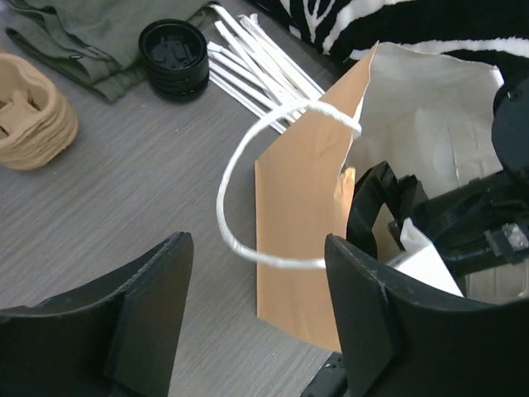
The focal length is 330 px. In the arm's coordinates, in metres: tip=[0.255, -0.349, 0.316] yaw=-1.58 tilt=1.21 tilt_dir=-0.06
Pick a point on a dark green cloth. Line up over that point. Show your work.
Dark green cloth: pixel (85, 40)
Going straight down, the gripper lands at: (228, 285)
Offset right in the picture ~ -0.210 m
Offset up in the picture ~ 0.319 m
Picture right, in the arm's axes = (cos(yaw), sin(yaw)) = (cos(-1.58), sin(-1.58)) = (-0.009, -1.000)
Picture up, in the arm's axes = (-sin(yaw), cos(yaw)) = (1.000, -0.009)
Move = offset right * picture right + offset up * picture up = -0.210 * (-0.009, -1.000) + 0.319 * (1.000, -0.009) = (0.321, 0.207) m
New position = tip + move = (0.255, -0.349) + (0.321, 0.207) = (0.576, -0.142) m
Length of the move = sqrt(0.321**2 + 0.207**2) = 0.382 m
Already lined up (within 0.02 m)? 0.382 >= 0.02, so no
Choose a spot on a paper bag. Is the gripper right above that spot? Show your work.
Paper bag: pixel (425, 107)
Going straight down, the gripper lands at: (228, 285)
Offset right in the picture ~ 0.165 m
Offset up in the picture ~ 0.144 m
Picture right, in the arm's axes = (cos(yaw), sin(yaw)) = (cos(-1.58), sin(-1.58)) = (-0.009, -1.000)
Picture up, in the arm's axes = (-sin(yaw), cos(yaw)) = (1.000, -0.009)
Move = offset right * picture right + offset up * picture up = 0.165 * (-0.009, -1.000) + 0.144 * (1.000, -0.009) = (0.143, -0.166) m
New position = tip + move = (0.255, -0.349) + (0.143, -0.166) = (0.398, -0.515) m
Length of the move = sqrt(0.143**2 + (-0.166)**2) = 0.219 m
Lined up (within 0.02 m)? 0.219 >= 0.02, so no
